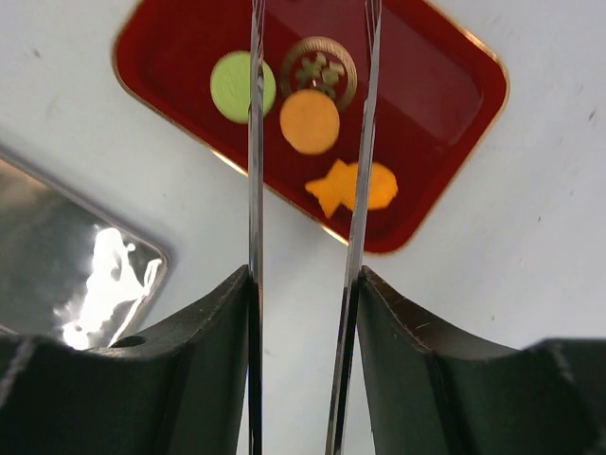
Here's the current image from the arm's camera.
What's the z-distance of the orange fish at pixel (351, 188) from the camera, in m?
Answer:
It's 0.258 metres away.
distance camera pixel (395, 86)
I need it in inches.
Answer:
I'd estimate 10.6 inches.
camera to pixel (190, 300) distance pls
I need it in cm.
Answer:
It's 27.8 centimetres away.
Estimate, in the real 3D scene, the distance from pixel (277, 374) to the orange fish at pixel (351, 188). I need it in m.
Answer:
Looks like 0.156 metres.
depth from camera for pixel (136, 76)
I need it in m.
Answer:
The depth is 0.247 metres.
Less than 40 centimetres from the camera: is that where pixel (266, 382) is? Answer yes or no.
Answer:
yes
